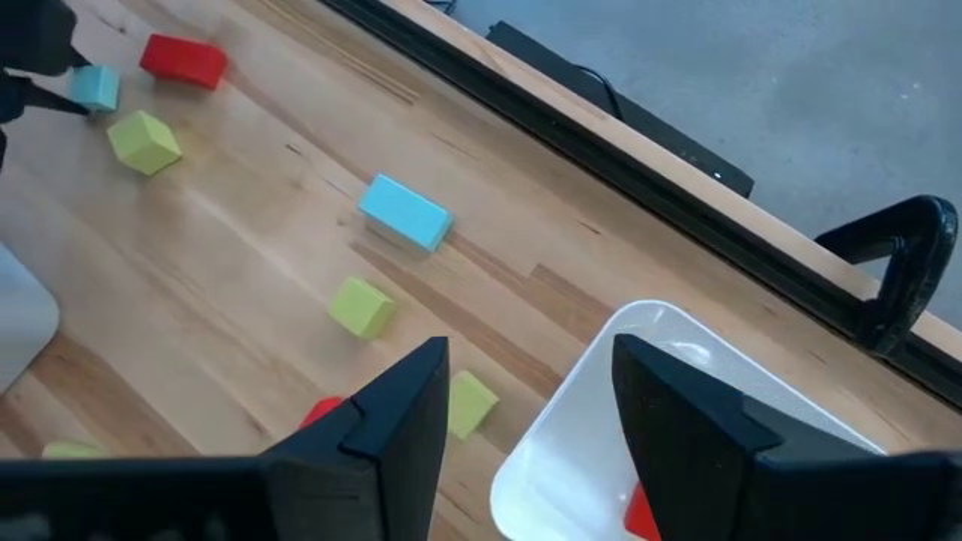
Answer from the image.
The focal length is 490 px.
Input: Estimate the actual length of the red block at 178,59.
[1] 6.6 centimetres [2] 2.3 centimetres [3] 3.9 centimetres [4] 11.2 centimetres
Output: [1] 6.6 centimetres
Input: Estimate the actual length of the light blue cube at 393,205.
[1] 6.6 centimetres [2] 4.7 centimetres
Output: [1] 6.6 centimetres
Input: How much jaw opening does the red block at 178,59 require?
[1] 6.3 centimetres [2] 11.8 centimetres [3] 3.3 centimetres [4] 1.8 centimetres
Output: [3] 3.3 centimetres
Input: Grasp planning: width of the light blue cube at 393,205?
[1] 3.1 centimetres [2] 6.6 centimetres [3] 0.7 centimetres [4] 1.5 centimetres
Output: [1] 3.1 centimetres
